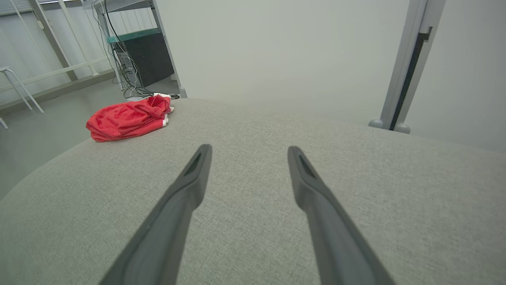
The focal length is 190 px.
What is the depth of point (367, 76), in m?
0.55
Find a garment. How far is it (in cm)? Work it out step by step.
Position in the image: (128, 116)
Edges: (129, 101), (140, 136)
Span in pixels = sqrt((140 - 129)^2 + (136 - 101)^2) = 37 px
Physical span: about 8.1 cm
Distance = focal length * physical span / span in pixels = 190 * 8.1 / 37 = 41.6 cm
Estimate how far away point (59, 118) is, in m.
1.76
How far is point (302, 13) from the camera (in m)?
0.57
